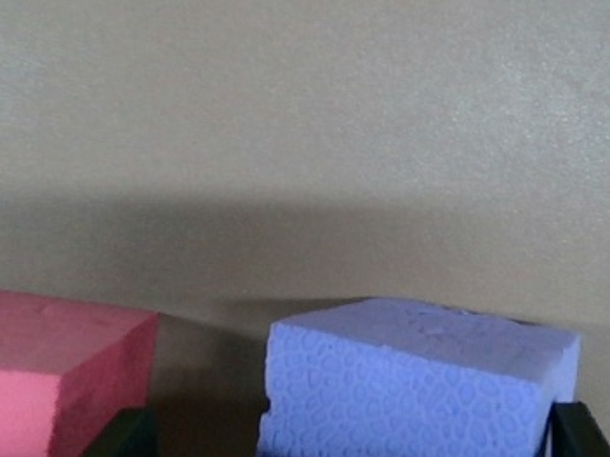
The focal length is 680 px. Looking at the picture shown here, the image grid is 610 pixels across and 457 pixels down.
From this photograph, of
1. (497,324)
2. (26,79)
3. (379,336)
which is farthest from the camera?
(26,79)

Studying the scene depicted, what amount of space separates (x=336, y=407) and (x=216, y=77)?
10.3cm

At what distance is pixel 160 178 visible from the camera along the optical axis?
0.665 ft

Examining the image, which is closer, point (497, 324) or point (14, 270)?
point (497, 324)

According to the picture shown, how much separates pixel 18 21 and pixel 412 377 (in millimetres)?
154

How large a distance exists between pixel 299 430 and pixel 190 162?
8.8cm

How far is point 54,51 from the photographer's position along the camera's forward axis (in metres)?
0.20

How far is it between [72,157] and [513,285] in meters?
0.13

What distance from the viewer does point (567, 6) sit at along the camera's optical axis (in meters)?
0.18

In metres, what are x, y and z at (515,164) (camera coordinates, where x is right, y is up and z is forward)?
(0.061, 0.018, 0.188)

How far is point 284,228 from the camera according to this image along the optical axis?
19.9 cm

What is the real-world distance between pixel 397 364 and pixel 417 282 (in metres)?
0.06

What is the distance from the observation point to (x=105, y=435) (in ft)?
0.47

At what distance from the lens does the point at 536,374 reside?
0.447ft

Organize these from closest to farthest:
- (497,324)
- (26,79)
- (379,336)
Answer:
(379,336) < (497,324) < (26,79)

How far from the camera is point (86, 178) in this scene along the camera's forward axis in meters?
0.21

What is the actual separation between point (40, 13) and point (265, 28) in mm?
66

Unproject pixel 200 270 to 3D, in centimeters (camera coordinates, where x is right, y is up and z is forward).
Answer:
(-3.0, -1.2, 20.4)

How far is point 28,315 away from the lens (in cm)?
19.3

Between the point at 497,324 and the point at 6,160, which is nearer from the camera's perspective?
the point at 497,324

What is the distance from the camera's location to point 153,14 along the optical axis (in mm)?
199

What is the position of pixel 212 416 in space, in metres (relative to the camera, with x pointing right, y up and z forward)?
(-0.026, -0.054, 0.207)

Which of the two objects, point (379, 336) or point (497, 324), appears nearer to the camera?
point (379, 336)
